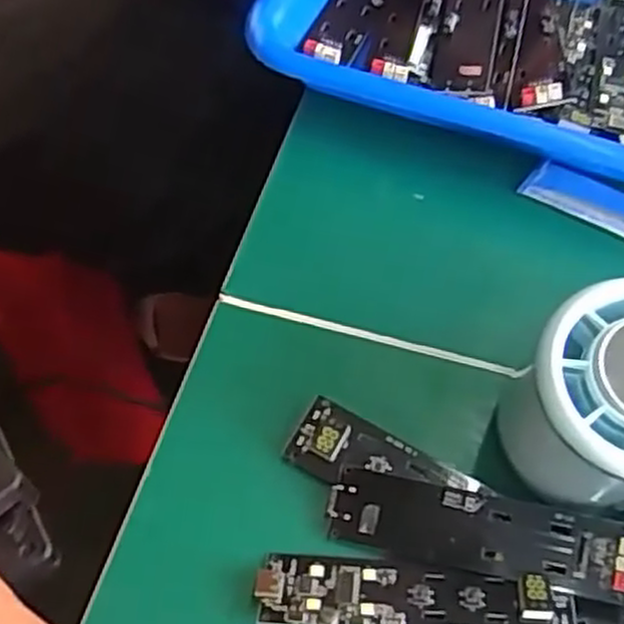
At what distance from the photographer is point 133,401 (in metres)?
0.639

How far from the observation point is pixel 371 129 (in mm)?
335

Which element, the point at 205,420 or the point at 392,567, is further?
the point at 205,420

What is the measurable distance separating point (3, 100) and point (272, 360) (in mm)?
240

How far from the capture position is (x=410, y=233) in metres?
0.305

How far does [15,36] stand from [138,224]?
109 millimetres

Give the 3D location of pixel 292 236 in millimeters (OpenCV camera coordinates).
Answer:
(-7, -29, 307)

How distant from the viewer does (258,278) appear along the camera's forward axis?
0.295 meters

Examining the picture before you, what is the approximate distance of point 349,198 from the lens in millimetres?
315

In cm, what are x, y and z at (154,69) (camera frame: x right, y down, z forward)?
(-8.2, -12.7, 42.7)

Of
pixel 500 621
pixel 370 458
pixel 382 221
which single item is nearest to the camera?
pixel 500 621

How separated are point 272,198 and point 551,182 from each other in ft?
0.364

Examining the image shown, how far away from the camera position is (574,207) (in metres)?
0.310

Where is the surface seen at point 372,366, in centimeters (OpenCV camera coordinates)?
(2.2, 1.9, 27.7)

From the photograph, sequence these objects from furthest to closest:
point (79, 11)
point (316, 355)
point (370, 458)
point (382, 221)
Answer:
point (79, 11), point (382, 221), point (316, 355), point (370, 458)

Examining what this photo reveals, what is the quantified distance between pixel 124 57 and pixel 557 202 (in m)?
0.242

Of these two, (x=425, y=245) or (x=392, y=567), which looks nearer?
(x=392, y=567)

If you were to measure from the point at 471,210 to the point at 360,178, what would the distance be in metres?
0.046

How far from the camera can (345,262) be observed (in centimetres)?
30.0

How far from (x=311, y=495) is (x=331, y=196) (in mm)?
124

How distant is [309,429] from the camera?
0.256m

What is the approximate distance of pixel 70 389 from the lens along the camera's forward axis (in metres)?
0.632

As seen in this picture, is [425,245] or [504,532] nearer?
[504,532]
